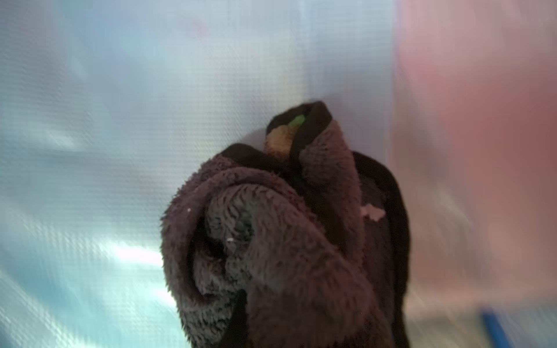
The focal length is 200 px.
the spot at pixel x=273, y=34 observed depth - 0.092 m
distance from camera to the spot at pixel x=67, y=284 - 0.094 m
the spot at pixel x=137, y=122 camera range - 0.095 m
